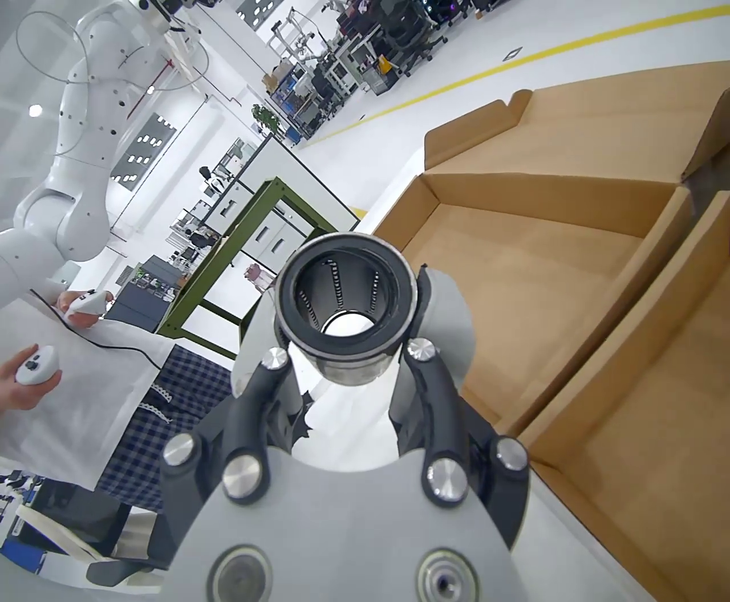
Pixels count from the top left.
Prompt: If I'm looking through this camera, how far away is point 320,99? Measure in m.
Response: around 5.348 m

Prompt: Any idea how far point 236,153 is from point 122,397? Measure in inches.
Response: around 236.6 in

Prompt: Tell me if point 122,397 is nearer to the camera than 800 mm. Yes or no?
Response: yes

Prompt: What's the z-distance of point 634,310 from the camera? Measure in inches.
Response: around 5.9 in

